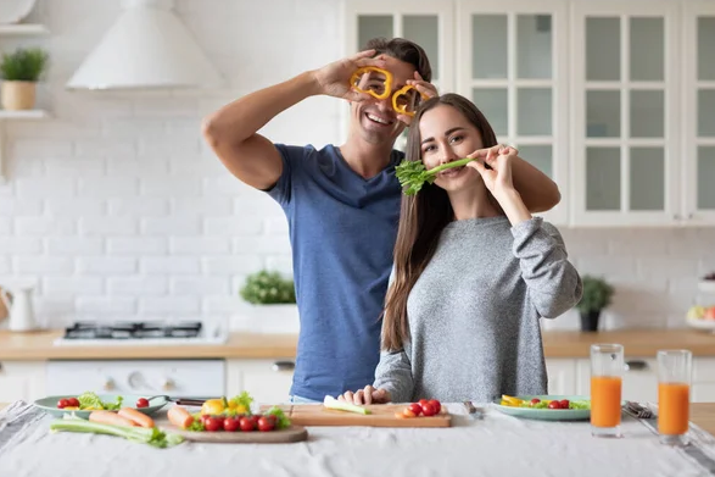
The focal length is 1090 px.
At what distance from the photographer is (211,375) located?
436cm

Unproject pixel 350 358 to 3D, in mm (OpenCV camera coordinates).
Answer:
(-20, 321, 2941)

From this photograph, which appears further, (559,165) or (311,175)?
(559,165)

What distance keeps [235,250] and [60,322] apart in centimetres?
86

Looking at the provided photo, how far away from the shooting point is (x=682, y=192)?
15.3 feet

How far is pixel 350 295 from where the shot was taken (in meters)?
2.93

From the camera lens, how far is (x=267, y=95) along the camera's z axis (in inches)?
117

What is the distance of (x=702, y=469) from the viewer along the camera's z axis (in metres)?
1.94

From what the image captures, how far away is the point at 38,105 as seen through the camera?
4949 mm

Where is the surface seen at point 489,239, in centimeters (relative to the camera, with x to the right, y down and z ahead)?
(32, 0, 268)

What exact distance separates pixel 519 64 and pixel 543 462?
2.89m

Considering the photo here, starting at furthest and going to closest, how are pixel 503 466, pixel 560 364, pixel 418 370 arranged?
1. pixel 560 364
2. pixel 418 370
3. pixel 503 466

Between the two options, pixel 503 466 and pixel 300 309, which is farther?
pixel 300 309

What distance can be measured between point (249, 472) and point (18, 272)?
3.36m

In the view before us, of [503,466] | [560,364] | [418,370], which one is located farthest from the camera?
[560,364]

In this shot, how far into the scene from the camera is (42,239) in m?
4.96

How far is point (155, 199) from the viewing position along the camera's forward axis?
4.96 meters

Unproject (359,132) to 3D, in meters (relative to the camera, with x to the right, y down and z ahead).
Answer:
(0.01, -0.29, 3.03)

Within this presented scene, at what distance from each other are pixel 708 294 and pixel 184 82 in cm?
257

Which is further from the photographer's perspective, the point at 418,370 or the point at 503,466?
the point at 418,370

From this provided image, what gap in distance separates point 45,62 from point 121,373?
1.52 m

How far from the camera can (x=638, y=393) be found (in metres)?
4.44

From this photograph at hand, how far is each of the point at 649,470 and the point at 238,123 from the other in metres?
1.49
